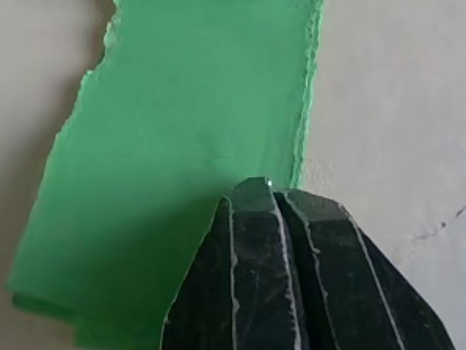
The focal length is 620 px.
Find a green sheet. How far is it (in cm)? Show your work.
Pixel: (193, 105)
Edge pixels: (106, 47), (307, 123)
Span in pixels = sqrt((307 - 106)**2 + (123 - 47)**2) = 215 px
Real span ~ 4.0 cm
Distance from the camera = focal length * real span / span in pixels = 620 * 4.0 / 215 = 11.5 cm
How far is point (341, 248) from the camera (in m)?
0.076
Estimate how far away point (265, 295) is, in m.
0.067
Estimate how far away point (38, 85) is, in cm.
10.9
